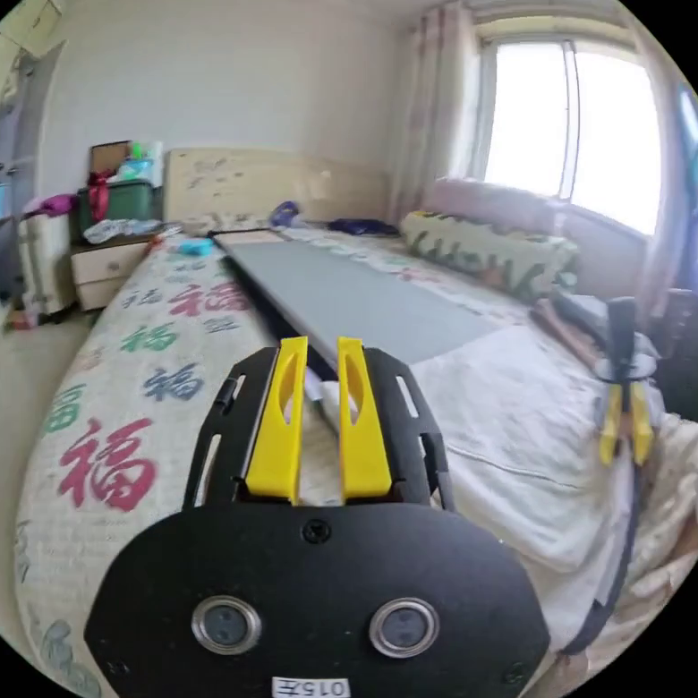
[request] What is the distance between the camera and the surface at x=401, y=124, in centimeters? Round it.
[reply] Its depth is about 222cm.
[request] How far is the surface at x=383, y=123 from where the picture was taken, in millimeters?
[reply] About 2325mm.
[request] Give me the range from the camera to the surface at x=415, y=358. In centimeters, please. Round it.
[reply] It's 53cm away.
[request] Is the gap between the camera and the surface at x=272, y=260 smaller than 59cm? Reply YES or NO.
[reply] NO
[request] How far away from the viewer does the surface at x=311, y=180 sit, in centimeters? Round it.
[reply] 232cm from the camera.
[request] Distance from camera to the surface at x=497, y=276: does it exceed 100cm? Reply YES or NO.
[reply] YES
